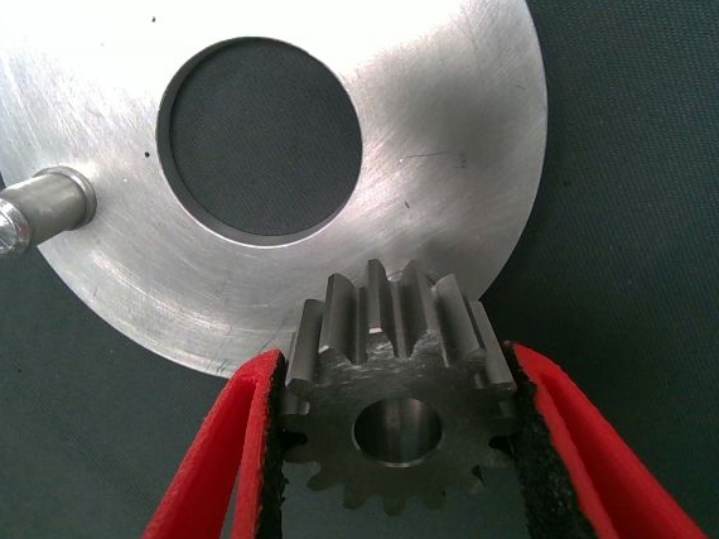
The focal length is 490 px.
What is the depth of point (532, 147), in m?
0.108
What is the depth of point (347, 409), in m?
0.080
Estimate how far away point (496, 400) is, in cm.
7.9
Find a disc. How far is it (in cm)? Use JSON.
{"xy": [419, 23], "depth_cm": 10.0}
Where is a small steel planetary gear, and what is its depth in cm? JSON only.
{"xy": [400, 383], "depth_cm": 7.8}
